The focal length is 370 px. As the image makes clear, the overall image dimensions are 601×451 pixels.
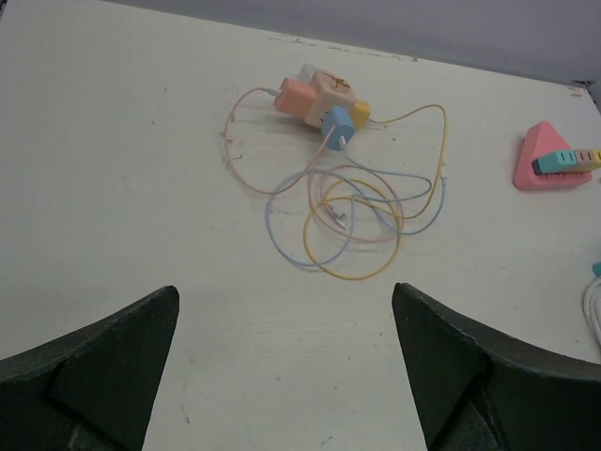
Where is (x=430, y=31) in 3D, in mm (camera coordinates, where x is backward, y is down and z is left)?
(-686, -373, -235)

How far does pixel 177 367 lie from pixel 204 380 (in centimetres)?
2.9

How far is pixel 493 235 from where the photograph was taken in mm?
558

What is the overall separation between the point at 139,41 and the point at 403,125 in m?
0.427

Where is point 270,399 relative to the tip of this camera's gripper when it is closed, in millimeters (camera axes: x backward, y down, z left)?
(-233, 154, 29)

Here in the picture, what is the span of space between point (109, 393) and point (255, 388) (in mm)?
314

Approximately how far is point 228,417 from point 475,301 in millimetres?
350

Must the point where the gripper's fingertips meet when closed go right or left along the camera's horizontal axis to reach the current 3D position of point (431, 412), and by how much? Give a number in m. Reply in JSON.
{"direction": "right", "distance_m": 0.045}

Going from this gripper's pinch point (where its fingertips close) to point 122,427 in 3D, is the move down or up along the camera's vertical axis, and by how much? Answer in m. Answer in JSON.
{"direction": "down", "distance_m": 0.030}

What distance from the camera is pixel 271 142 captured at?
0.521 meters

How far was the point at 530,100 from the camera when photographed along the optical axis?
2.425 ft

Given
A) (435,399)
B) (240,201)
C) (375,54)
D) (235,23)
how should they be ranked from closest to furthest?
(435,399) < (240,201) < (235,23) < (375,54)

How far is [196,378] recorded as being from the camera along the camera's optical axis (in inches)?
14.62

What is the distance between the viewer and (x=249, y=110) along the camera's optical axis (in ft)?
1.753

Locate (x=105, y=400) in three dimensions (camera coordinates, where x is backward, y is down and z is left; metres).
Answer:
(-0.092, 0.044, 0.051)

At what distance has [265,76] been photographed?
0.571m

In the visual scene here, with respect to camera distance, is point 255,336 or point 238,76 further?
point 238,76

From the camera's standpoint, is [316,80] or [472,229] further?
[472,229]

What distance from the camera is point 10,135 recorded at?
0.425 m

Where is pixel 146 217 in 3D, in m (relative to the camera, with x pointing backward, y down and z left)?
(-0.428, -0.013, 0.187)

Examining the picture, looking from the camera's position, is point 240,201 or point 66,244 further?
point 240,201

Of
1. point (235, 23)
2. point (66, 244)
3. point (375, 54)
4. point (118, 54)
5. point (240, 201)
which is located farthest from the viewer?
point (375, 54)

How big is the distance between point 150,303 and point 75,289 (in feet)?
1.047

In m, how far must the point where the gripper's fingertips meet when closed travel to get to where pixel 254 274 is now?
0.291

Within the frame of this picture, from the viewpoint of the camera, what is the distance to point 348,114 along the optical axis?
509 millimetres

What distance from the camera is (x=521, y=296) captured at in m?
0.524

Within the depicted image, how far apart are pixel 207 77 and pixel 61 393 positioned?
54.0 centimetres
